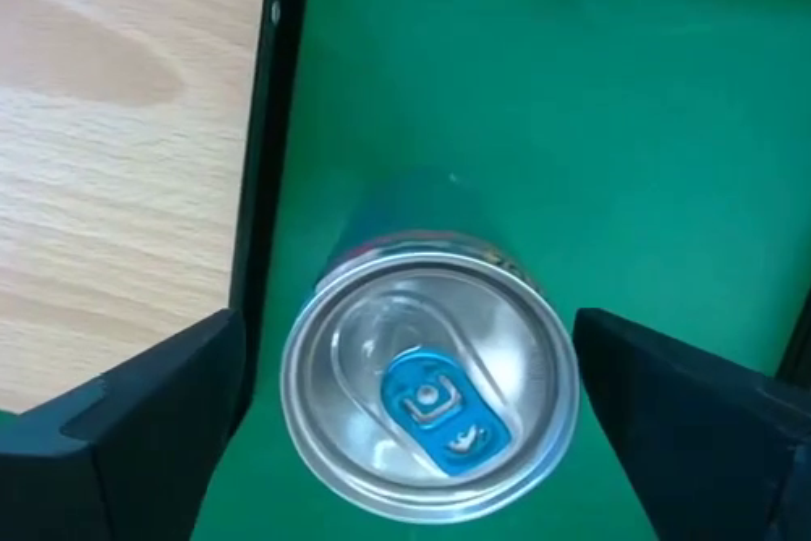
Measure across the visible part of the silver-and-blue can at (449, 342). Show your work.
Actual size ≈ 5.1 cm
Edges: (298, 449), (534, 283)
Size in the image = √((534 - 298)² + (449 - 283)²) = 289 px
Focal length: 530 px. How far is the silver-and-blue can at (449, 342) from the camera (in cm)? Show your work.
Depth = focal length × actual size / size in the image = 530 × 5.1 / 289 = 9.4 cm
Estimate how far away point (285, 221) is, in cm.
22.2
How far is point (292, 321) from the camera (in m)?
0.23
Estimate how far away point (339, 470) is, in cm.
9.5
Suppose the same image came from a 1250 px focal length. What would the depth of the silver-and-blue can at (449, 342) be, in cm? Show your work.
Depth = focal length × actual size / size in the image = 1250 × 5.1 / 289 = 22.1 cm
